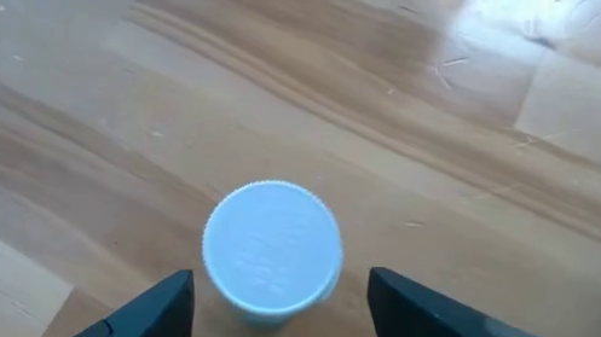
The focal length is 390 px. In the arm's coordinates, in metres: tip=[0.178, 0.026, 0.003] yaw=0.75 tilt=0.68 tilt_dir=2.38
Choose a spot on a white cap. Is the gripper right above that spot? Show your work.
White cap: at (271, 234)
Spot straight below the gripper: (290, 283)
Offset right in the image ~ -0.005 m
Offset up in the image ~ 0.003 m
Image right, in the arm's axes = (cos(yaw), sin(yaw)) = (cos(0.75), sin(0.75)) = (0.732, 0.682)
Image up, in the arm's axes = (-sin(yaw), cos(yaw)) = (-0.682, 0.732)
Move = offset right * image right + offset up * image up = -0.005 * (0.732, 0.682) + 0.003 * (-0.682, 0.732) = (-0.006, -0.001) m
New position = tip + move = (0.178, 0.026) + (-0.006, -0.001) = (0.172, 0.025) m
Distance to move = sqrt((-0.006)**2 + (-0.001)**2) = 0.006 m
Lined up (within 0.02 m)? 0.006 < 0.02, so yes
